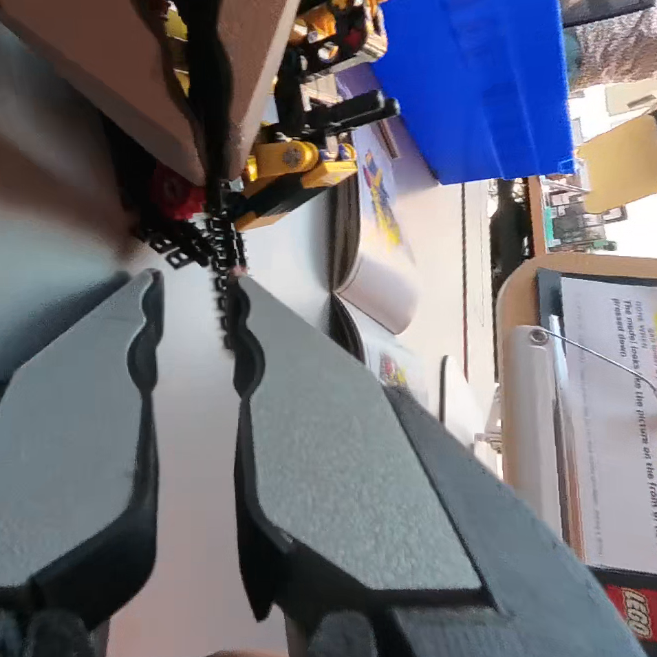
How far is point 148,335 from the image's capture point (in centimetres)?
10.4

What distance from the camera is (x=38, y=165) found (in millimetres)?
116

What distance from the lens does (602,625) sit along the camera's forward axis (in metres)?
0.07

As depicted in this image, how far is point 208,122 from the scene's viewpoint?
11.9 cm

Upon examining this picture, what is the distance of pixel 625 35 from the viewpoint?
216.0cm

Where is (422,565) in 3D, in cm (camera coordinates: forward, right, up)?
(7.1, 1.0, -2.9)

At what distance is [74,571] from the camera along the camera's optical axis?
0.06 m

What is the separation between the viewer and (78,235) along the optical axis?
0.13 m

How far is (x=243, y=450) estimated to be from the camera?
82 millimetres

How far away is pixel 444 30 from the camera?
0.34 m

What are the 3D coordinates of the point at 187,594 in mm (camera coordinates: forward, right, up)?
(152, -42, -76)

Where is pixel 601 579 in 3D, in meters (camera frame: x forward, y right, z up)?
(0.286, 0.114, -0.113)
